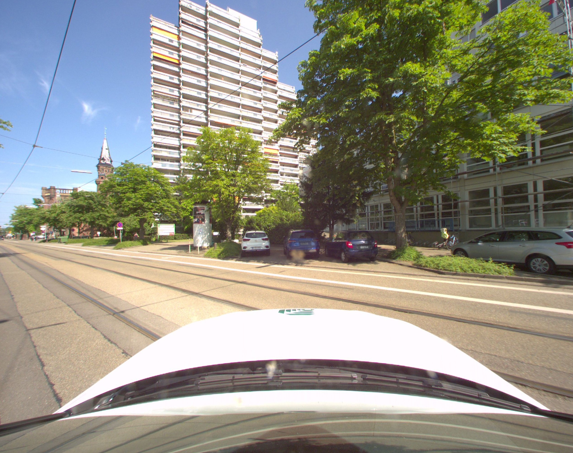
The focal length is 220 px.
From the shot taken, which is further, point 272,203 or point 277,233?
point 272,203

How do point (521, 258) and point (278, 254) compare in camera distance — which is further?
point (278, 254)

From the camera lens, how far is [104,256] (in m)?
15.7

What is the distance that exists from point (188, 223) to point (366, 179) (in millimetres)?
35255

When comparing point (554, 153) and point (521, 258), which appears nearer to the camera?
point (521, 258)

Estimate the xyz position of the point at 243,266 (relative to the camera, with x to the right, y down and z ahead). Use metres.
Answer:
(-1.91, 1.76, 9.98)

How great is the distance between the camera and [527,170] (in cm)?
1287

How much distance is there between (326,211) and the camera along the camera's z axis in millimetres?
17140

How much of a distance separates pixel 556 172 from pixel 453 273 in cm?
1192

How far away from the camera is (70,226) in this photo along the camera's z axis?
61.3m

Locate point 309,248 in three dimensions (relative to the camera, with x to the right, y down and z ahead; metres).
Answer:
(1.19, 1.10, 11.34)

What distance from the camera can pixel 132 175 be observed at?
28.4 metres

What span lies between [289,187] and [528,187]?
4477 centimetres

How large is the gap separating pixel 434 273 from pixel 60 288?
11.3m

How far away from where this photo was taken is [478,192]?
16.6 m

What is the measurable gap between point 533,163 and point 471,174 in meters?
3.45

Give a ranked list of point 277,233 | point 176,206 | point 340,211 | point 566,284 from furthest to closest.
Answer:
point 176,206 → point 277,233 → point 340,211 → point 566,284

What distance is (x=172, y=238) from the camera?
1573 inches

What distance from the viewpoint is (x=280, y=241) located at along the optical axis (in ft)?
66.8

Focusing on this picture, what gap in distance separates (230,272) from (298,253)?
4.08m

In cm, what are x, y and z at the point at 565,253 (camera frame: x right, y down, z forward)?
(802, 77, 606)

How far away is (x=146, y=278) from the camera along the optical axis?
24.8 ft

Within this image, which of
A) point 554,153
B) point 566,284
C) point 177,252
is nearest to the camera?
point 566,284
